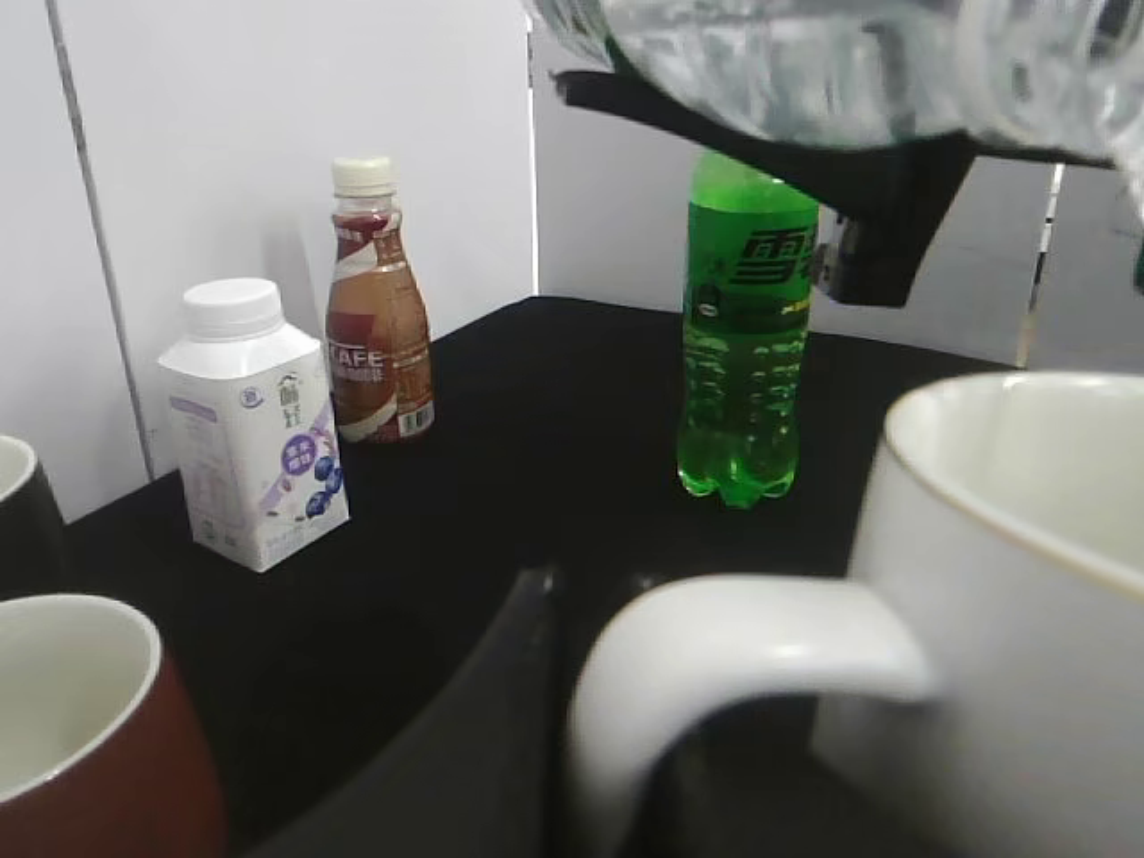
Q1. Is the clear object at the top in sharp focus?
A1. No, it's close to the camera and looks rather blurry.

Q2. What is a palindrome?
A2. It's a word or phrase that reads the same forwards and backwards, such as "level".

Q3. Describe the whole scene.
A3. Several drinks and cups stand on a black surface in front of pale wall panels. A white mug with its handle is close to the camera on the right, with a carton, a coffee bottle and a green soda bottle further back. A clear bottle and a dark gripper-like part hang into view at the top right.

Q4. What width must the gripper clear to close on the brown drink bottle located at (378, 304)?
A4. 5.2 cm

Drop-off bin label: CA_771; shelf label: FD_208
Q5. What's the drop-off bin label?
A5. CA_771

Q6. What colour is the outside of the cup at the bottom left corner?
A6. Reddish brown

